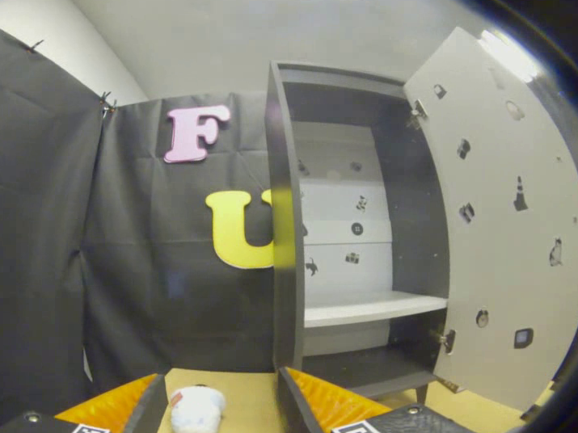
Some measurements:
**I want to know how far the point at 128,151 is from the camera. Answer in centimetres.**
around 91.8 centimetres

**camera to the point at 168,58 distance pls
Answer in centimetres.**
around 174.7 centimetres

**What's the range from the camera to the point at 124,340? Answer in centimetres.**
around 65.9 centimetres

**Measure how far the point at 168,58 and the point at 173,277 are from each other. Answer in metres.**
around 2.219 metres

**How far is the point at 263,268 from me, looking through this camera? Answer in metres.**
around 0.854 metres

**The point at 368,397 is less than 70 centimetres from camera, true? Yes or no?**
yes

